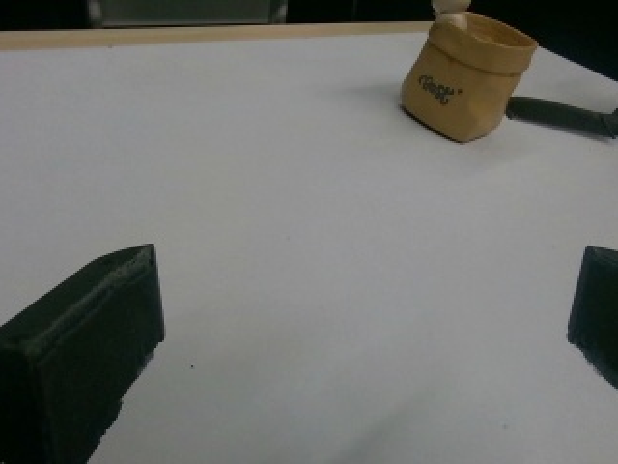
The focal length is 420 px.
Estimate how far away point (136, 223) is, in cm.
20.6
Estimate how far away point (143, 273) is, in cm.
7.8
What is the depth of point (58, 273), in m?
0.17
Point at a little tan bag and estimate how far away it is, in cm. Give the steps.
Location: (472, 62)
Edge pixels: (421, 52), (509, 96)
Apparent size = √((509 - 421)² + (96 - 52)²) = 98 px
Physical size ≈ 7.5 cm
Depth = focal length × physical size / apparent size = 420 × 7.5 / 98 = 32.1 cm
